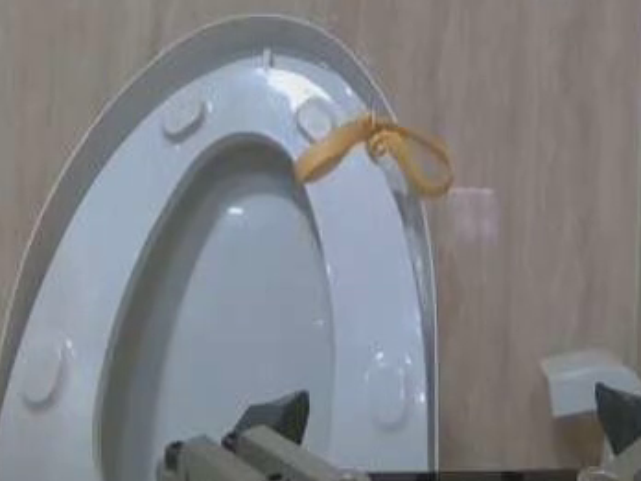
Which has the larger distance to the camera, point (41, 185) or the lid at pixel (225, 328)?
I'd go with point (41, 185).

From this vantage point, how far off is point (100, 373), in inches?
Around 21.6 in.

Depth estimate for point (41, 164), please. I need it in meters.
Around 0.779 m.

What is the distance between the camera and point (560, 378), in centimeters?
About 58.8 cm.

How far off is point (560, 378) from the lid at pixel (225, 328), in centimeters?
~34.1 cm

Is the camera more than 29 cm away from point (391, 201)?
yes

